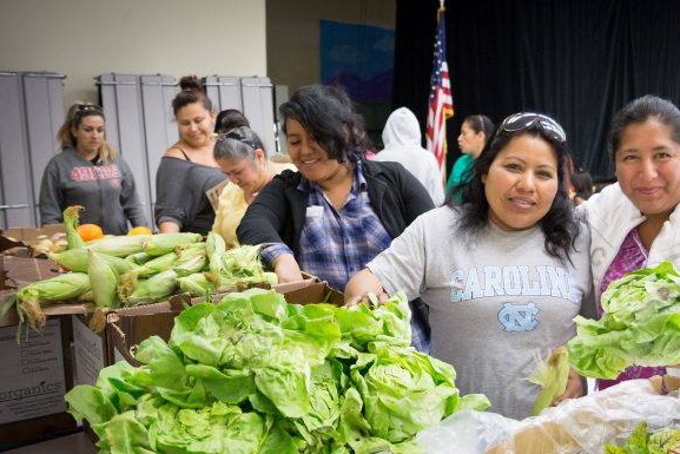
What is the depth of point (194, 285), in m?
1.347
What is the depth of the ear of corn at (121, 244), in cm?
150.4
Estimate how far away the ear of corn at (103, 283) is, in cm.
132.9
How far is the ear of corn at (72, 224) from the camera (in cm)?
154.2
